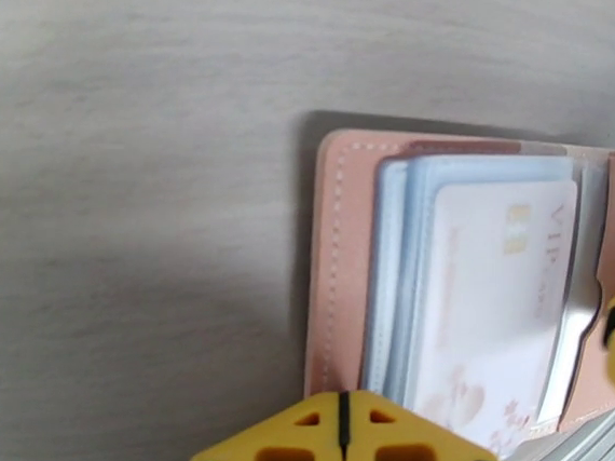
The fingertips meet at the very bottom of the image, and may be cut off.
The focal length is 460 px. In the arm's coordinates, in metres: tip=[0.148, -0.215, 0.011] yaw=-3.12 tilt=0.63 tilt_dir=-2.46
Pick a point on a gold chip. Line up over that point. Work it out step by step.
Gold chip: pixel (516, 228)
Spot straight below the gripper: (327, 406)
Offset right in the picture: about 0.044 m
Offset up in the picture: about 0.039 m
Picture right, in the arm's axes = (cos(yaw), sin(yaw)) = (cos(-3.12), sin(-3.12)) = (-1.000, -0.022)
Picture up, in the arm's axes = (-sin(yaw), cos(yaw)) = (0.022, -1.000)
Move = offset right * picture right + offset up * picture up = 0.044 * (-1.000, -0.022) + 0.039 * (0.022, -1.000) = (-0.043, -0.040) m
New position = tip + move = (0.148, -0.215) + (-0.043, -0.040) = (0.105, -0.255) m
Distance to move = sqrt((-0.043)^2 + (-0.040)^2) = 0.059 m
Lined up already (within 0.02 m)? 0.059 >= 0.02, so no
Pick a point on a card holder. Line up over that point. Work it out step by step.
Card holder: pixel (340, 257)
Spot straight below the gripper: (327, 406)
Offset right in the picture: about 0.000 m
Offset up in the picture: about 0.036 m
Picture right, in the arm's axes = (cos(yaw), sin(yaw)) = (cos(-3.12), sin(-3.12)) = (-1.000, -0.022)
Picture up, in the arm's axes = (-sin(yaw), cos(yaw)) = (0.022, -1.000)
Move = offset right * picture right + offset up * picture up = 0.000 * (-1.000, -0.022) + 0.036 * (0.022, -1.000) = (0.001, -0.036) m
New position = tip + move = (0.148, -0.215) + (0.001, -0.036) = (0.149, -0.251) m
Distance to move = sqrt(0.001^2 + (-0.036)^2) = 0.036 m
Lined up already (within 0.02 m)? 0.036 >= 0.02, so no
